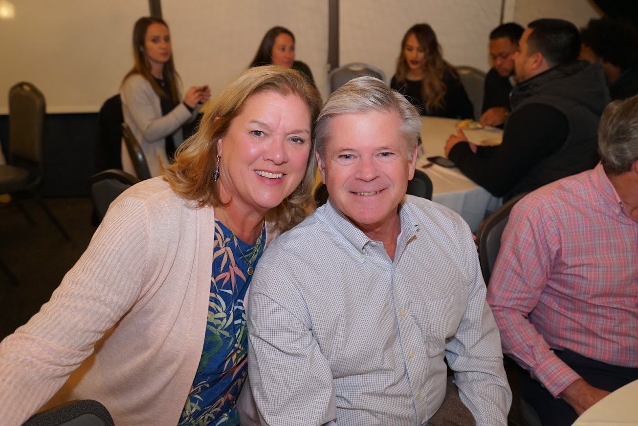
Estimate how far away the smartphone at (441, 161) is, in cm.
303.7
